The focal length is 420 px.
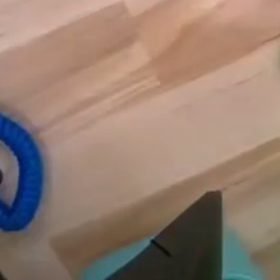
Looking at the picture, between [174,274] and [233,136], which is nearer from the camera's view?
[174,274]

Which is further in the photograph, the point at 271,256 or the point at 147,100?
the point at 271,256

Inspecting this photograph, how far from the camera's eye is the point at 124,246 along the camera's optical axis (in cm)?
21.8

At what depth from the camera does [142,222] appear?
0.216 meters

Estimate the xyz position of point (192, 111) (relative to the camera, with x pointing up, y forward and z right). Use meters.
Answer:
(0.013, 0.195, 0.025)

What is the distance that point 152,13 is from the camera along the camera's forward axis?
180 millimetres

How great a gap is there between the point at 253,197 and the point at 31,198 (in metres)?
0.108

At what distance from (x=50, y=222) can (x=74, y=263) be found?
27mm

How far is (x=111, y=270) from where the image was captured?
198 mm

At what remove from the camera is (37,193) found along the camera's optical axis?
8.03 inches

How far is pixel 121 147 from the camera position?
0.202 metres

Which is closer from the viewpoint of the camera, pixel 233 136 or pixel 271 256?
pixel 233 136

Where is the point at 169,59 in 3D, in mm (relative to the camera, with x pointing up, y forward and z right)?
(36, 187, 14)

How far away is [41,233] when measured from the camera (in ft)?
0.718

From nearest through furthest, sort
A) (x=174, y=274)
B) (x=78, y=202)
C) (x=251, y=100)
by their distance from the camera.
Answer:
(x=174, y=274) → (x=251, y=100) → (x=78, y=202)

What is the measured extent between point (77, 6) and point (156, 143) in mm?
70

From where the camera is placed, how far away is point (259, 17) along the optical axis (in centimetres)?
17.9

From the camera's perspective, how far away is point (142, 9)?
180 millimetres

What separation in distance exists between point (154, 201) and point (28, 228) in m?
0.063

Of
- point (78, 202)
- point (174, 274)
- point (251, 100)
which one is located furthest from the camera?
point (78, 202)

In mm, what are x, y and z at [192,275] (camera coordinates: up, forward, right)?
(-21, 63, 8)

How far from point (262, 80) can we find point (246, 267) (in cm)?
8.5

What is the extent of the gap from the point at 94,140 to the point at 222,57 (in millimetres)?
71
